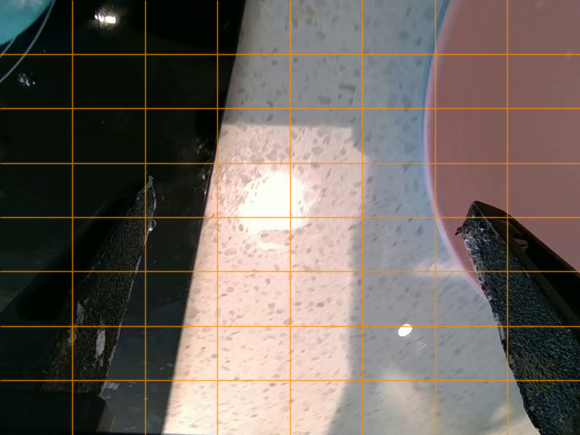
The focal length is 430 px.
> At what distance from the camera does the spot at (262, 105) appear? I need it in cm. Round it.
roughly 18 cm
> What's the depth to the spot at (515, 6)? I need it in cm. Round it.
roughly 16 cm
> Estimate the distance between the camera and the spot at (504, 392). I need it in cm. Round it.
roughly 26 cm
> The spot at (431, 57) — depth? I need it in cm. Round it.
roughly 17 cm
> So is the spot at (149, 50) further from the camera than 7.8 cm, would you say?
yes
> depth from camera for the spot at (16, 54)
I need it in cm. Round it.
roughly 16 cm
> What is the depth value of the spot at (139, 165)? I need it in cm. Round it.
roughly 18 cm
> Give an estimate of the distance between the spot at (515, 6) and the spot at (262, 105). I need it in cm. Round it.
roughly 10 cm
